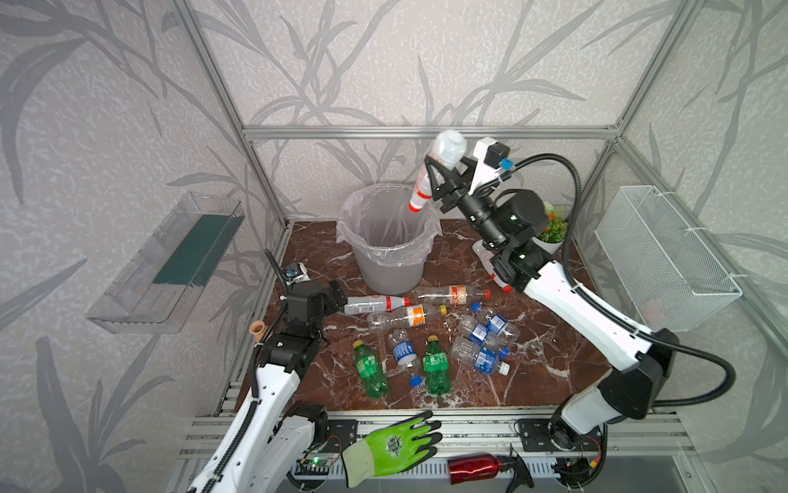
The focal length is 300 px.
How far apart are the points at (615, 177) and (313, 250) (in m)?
1.093
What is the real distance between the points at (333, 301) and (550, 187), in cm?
92.4
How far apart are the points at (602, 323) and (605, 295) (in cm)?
73.3
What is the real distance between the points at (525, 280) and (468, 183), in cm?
19.1
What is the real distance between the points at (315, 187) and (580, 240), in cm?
107.0
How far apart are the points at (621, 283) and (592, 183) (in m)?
0.448
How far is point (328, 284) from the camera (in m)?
1.045
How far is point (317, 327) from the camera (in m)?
0.598
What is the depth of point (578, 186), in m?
0.504
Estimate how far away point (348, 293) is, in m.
1.021
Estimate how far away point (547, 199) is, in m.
1.204
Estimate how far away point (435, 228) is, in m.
0.849
